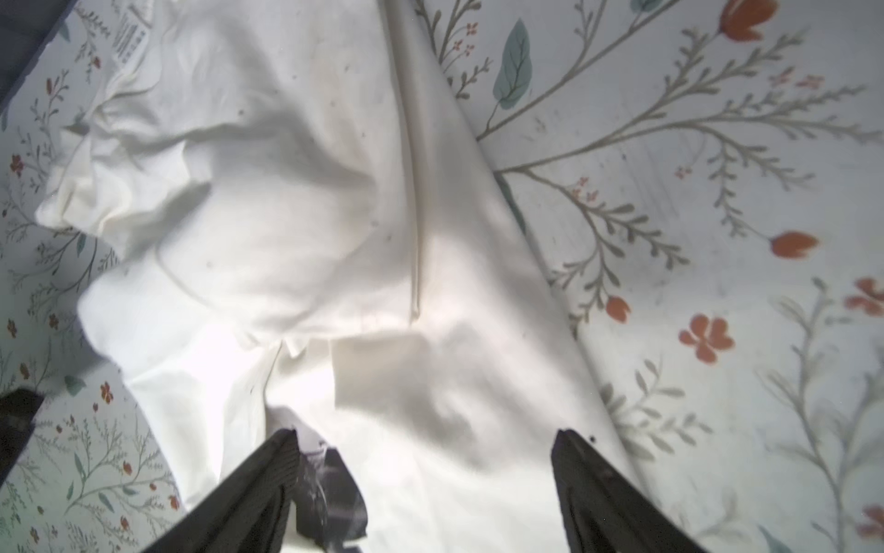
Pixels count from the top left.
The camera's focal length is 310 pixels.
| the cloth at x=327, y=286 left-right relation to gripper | left |
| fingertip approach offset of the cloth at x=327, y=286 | 2.5 inches |
